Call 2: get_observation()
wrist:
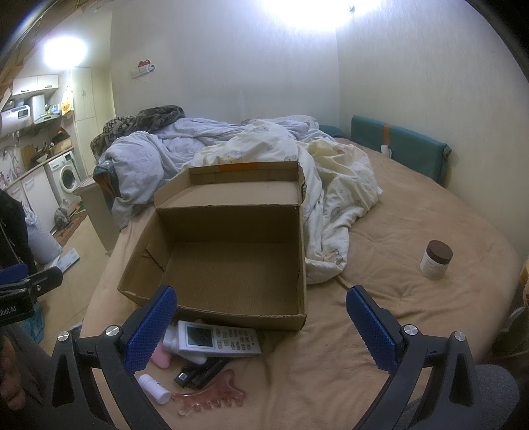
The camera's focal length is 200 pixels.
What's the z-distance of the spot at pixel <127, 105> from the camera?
128.4 cm.

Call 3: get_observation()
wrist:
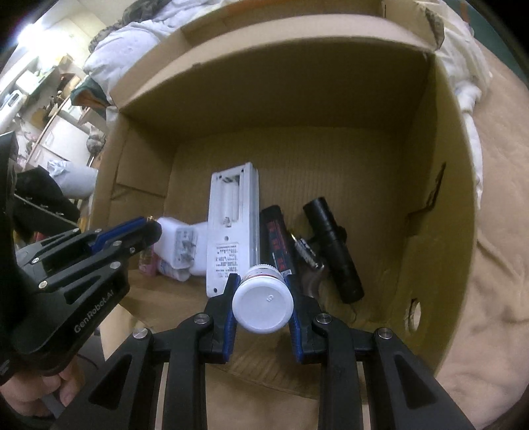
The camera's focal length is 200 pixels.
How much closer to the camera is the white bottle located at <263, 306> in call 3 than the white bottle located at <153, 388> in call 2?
9.9 cm.

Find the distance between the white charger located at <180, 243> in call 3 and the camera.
17.8 cm.

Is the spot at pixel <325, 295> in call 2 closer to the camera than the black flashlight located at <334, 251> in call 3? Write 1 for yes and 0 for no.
0

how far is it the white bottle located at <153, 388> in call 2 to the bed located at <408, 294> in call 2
45.2 cm.

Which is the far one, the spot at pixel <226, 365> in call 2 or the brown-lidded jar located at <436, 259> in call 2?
The brown-lidded jar located at <436, 259> in call 2.

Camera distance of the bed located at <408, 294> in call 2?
30.2 cm.

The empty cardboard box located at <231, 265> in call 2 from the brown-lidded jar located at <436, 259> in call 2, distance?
42.9 cm.

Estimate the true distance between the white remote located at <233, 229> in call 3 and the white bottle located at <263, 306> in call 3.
9.9 cm.

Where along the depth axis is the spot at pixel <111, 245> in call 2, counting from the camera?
94.4 cm.

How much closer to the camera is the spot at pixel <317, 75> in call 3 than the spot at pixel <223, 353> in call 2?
12.8 cm.

